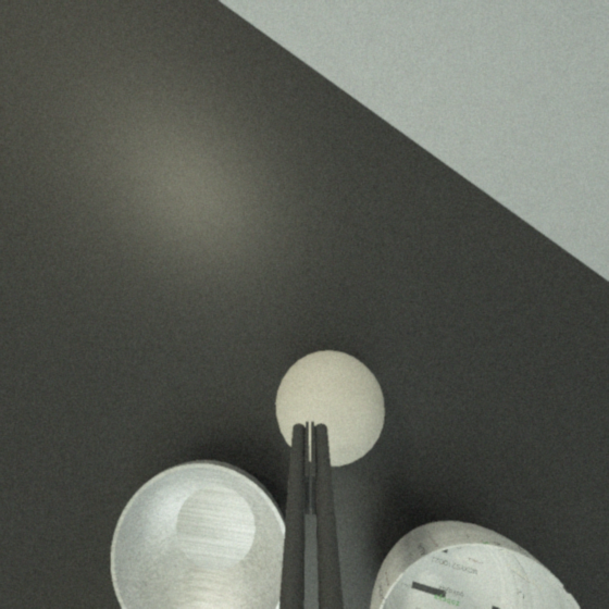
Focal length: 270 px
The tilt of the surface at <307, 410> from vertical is 66 degrees.
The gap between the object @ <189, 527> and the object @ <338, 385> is 3.5 cm.
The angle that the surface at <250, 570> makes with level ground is 28 degrees.
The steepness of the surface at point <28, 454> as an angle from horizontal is 0 degrees.
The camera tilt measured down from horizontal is 85 degrees.
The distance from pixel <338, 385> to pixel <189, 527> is 16.2 cm.
